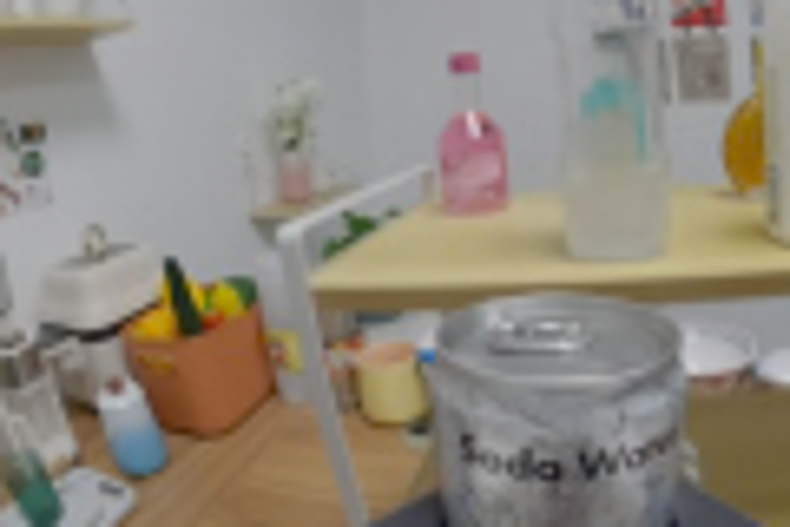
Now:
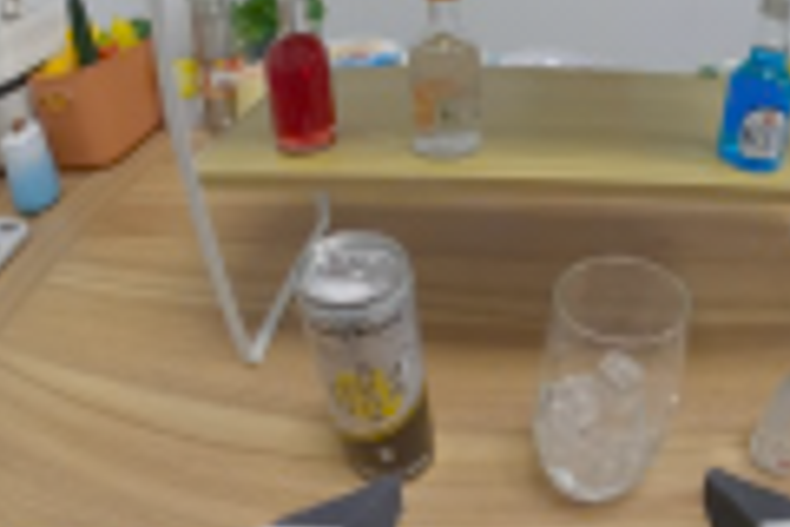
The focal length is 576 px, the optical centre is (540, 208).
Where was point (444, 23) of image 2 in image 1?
hidden
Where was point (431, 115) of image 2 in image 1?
out of view
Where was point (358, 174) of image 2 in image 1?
out of view
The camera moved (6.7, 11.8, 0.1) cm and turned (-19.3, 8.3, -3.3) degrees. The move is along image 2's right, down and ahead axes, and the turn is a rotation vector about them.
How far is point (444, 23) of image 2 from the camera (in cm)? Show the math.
Match in image 1: hidden, so can't triangulate
Estimated depth ≈ 28.5 cm
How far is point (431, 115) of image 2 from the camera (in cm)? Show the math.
Match in image 1: out of view, so can't triangulate
Estimated depth ≈ 29.6 cm
